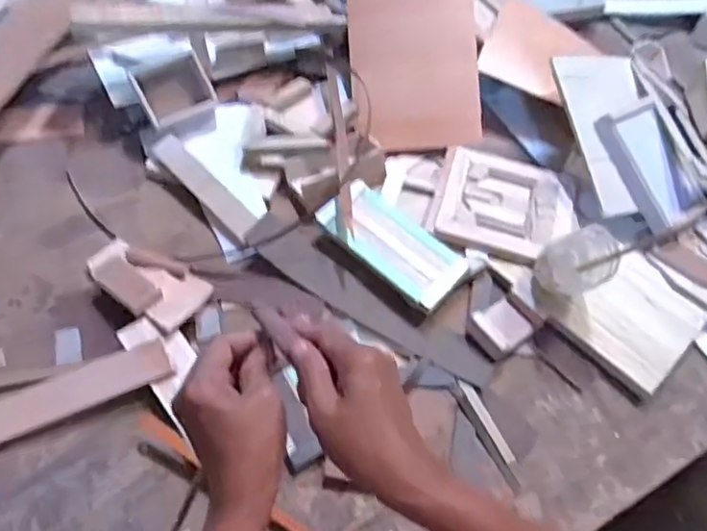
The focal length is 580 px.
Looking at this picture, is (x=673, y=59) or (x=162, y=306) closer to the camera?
(x=162, y=306)

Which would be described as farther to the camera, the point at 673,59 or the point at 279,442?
the point at 673,59

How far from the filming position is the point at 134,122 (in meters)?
0.778

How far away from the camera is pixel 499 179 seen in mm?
732

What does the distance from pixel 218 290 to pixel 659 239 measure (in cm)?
52.9

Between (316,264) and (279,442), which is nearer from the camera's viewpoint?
(279,442)

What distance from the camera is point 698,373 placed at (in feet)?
2.065

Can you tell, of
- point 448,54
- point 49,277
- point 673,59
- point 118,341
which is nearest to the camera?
point 118,341

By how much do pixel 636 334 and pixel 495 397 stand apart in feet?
0.589

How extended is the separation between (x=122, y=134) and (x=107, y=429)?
0.384 meters

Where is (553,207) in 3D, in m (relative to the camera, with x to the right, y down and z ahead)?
(0.247, -0.072, 0.701)

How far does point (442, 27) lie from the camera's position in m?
0.721

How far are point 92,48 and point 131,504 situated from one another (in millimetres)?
591

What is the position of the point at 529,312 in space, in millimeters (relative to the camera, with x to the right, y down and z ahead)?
(202, 53, 650)

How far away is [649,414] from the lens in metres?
0.597

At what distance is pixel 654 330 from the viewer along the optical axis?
0.636 m

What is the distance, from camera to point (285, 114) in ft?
2.492

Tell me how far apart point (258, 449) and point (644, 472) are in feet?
1.422

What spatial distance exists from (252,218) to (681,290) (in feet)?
1.669

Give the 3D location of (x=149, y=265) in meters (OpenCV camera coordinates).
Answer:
(-0.220, 0.000, 0.639)

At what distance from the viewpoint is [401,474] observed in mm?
316

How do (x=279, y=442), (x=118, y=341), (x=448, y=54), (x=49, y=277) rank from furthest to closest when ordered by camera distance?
(x=448, y=54)
(x=49, y=277)
(x=118, y=341)
(x=279, y=442)

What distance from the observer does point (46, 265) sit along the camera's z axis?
0.673m
